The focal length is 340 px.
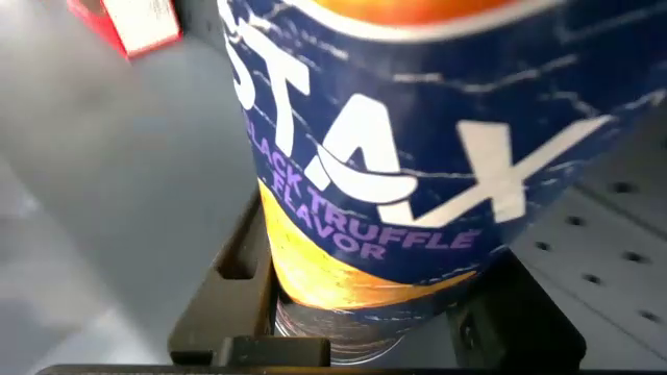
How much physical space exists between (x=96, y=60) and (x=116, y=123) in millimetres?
82

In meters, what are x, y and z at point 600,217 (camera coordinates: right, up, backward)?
(0.123, -0.014, -0.154)

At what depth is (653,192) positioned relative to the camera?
134mm

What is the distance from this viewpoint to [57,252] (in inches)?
7.17

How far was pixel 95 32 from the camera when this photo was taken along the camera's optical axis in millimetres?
304

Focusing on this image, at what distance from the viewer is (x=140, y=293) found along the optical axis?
0.17 m

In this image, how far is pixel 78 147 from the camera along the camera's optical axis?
0.748 feet

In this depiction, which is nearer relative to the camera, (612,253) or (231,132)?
(612,253)

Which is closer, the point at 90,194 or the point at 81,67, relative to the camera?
the point at 90,194

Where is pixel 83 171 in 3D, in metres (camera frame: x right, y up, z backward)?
(-0.159, 0.009, -0.216)

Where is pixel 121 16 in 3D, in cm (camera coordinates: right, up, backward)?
(-15.1, 12.2, -24.2)

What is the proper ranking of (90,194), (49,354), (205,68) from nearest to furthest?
(49,354)
(90,194)
(205,68)

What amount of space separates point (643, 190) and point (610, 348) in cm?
9.2

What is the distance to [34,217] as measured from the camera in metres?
0.19

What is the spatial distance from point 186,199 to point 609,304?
0.24 m

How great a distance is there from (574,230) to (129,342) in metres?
0.22

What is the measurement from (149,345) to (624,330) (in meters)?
0.24

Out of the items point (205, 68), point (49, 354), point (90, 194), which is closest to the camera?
point (49, 354)

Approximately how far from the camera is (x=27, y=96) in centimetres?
25.4

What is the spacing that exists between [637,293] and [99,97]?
35.9cm

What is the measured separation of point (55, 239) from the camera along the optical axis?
18.7cm

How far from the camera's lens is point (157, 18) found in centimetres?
25.6

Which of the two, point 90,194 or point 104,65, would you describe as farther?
point 104,65
